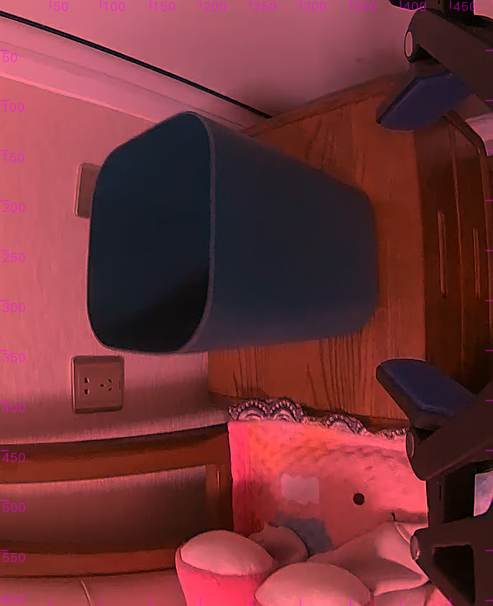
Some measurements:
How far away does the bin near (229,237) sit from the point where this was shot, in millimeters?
Roughly 361 millimetres.

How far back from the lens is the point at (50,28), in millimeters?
Depth: 537 millimetres.

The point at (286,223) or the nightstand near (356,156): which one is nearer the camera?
The point at (286,223) sits closer.

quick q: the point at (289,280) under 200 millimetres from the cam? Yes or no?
no

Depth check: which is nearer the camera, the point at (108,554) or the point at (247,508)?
The point at (108,554) is closest.

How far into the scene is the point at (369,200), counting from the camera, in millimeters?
Approximately 583 millimetres.

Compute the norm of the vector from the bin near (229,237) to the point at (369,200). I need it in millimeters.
The distance is about 291 millimetres.

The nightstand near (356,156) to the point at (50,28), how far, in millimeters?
Close to 466 millimetres.

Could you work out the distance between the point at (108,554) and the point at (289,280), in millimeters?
Roughly 428 millimetres in a straight line.

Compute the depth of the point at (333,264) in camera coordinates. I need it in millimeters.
Maybe 476 millimetres.

